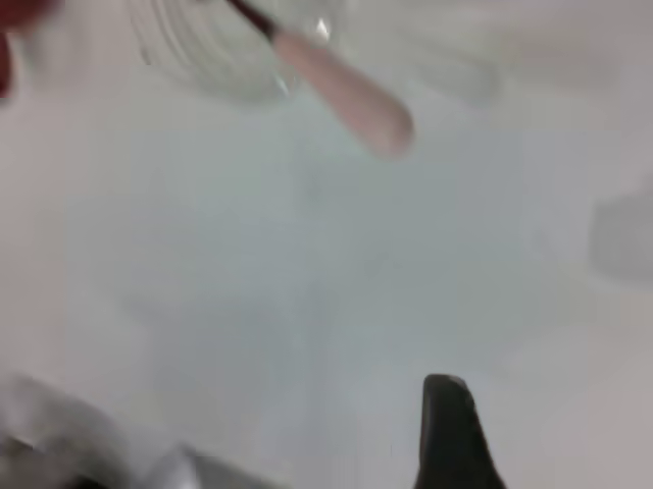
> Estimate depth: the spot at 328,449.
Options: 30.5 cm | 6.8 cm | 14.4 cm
30.5 cm
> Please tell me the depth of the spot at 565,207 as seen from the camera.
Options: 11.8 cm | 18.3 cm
18.3 cm
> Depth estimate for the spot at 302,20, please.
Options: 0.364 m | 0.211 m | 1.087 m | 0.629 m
0.211 m
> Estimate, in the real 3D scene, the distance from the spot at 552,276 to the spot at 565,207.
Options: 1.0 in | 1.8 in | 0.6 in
1.0 in
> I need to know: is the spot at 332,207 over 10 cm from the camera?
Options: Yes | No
Yes
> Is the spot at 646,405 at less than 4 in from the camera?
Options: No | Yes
No
